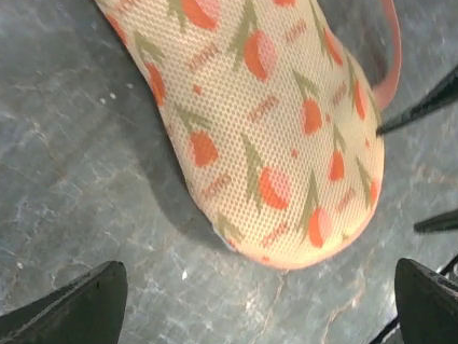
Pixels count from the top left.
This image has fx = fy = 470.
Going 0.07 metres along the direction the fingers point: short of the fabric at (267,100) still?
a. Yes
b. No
a. Yes
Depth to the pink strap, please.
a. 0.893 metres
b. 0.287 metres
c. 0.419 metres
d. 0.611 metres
c. 0.419 metres
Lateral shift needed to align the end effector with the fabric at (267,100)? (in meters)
right 0.005 metres
